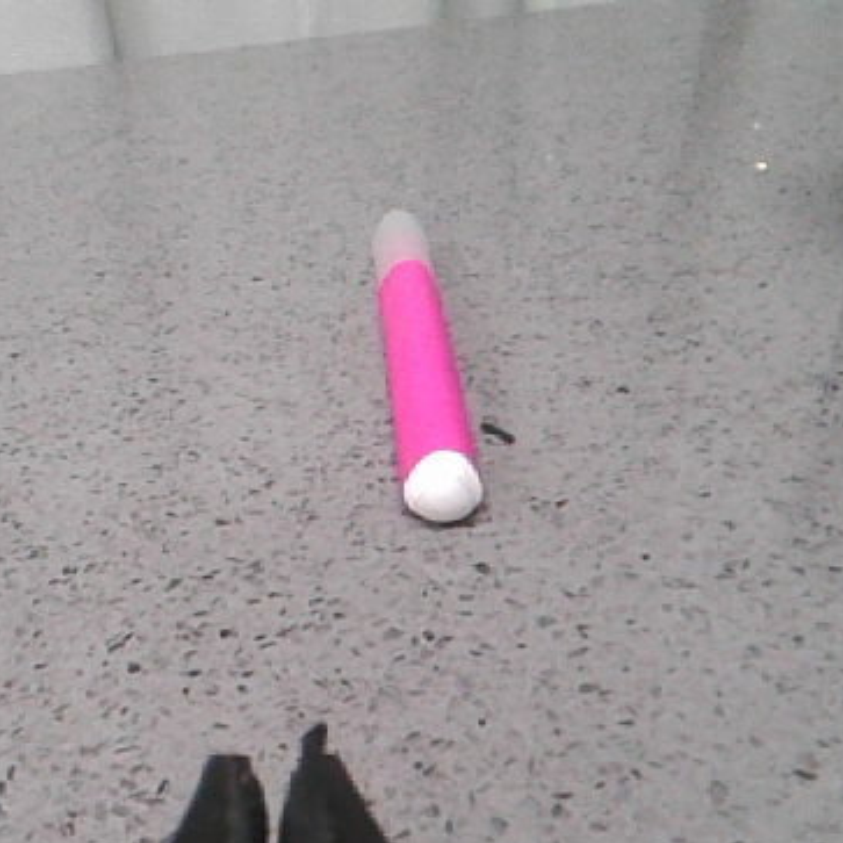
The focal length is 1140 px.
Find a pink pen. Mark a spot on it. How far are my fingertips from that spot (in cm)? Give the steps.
Where the fingertips would meet: pixel (269, 836), depth ≈ 11.6 cm
Pink pen: pixel (423, 368), depth ≈ 25.8 cm
Forward = object depth - fingertip depth = 25.8 - 11.6 = 14.2 cm
Right of the fingertips ≈ 3.4 cm
Down from the fingertips ≈ -6.5 cm
Total distance = √(forward² + right² + down²) = √(14.2² + 3.4² + (-6.5)²) = 16.0 cm
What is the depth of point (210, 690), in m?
0.197
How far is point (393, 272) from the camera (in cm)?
30.8
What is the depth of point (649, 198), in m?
0.354
